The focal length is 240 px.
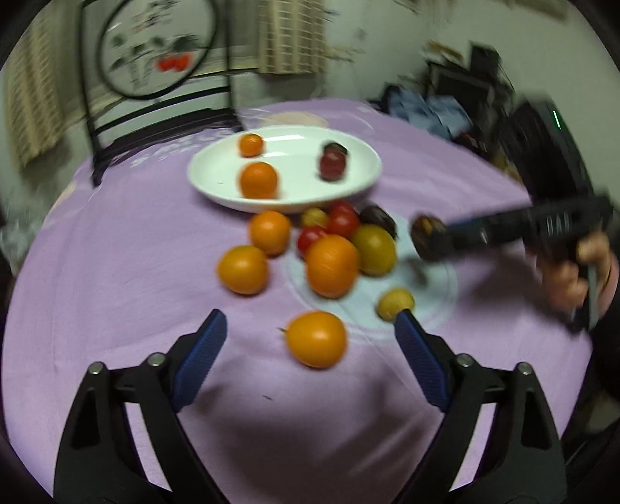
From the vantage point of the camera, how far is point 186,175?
31.8 cm

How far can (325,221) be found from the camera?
0.22 meters

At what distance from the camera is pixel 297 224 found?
9.52 inches

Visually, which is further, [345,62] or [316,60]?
[345,62]

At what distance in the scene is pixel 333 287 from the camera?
163mm

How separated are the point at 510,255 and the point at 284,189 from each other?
29.4 centimetres

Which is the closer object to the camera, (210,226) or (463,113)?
(210,226)

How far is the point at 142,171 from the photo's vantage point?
333 mm

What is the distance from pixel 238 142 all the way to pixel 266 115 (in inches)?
10.12

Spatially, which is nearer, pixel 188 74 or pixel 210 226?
pixel 210 226

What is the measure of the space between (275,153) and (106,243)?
0.929 feet

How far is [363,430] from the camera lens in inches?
4.21

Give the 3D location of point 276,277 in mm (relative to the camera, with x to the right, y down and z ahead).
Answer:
(-27, 26, 194)

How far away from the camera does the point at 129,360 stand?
123mm

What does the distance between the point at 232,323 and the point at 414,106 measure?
4.405ft

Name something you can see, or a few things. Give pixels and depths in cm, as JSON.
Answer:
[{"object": "lone orange", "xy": [316, 339], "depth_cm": 12.7}]

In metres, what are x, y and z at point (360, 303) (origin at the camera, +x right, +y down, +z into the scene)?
(0.039, 0.044, 0.175)

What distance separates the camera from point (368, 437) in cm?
10.3
